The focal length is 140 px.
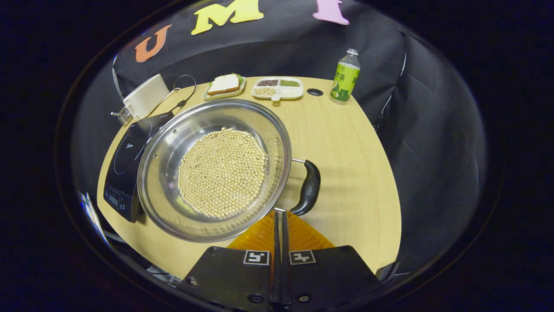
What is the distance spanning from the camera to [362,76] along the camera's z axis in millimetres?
513

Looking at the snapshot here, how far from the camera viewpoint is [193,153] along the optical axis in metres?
0.247

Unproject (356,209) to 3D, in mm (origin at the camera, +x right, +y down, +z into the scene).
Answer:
(135, 98, 200)

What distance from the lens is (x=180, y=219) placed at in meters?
0.160

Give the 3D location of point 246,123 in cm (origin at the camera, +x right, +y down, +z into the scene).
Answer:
(-6.1, -7.8, 25.3)

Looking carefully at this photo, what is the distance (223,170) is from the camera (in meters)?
0.232

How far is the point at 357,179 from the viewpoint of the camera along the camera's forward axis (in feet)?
0.765

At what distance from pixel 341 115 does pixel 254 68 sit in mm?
509

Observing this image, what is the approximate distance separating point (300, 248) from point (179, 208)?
0.216 metres

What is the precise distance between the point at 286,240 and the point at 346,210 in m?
0.159

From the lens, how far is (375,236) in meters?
0.166

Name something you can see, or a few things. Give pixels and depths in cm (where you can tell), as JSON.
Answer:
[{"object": "induction cooktop", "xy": [125, 167]}, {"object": "table", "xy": [346, 143], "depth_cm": 28.3}]

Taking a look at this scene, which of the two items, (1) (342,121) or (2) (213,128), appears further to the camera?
(1) (342,121)

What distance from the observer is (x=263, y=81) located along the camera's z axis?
0.436 meters

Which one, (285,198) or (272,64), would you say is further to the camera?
(272,64)

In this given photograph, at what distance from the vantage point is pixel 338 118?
1.084ft

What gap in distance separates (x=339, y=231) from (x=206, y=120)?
345 millimetres
